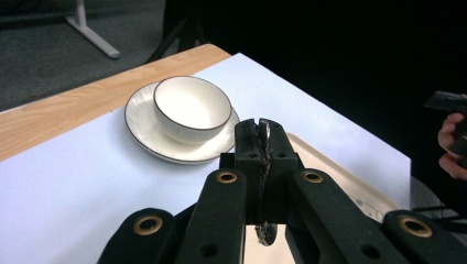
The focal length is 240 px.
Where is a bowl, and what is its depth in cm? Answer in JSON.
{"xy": [193, 107], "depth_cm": 39.1}
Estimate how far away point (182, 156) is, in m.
0.343
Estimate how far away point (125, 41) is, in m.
1.675
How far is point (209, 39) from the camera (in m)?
1.455
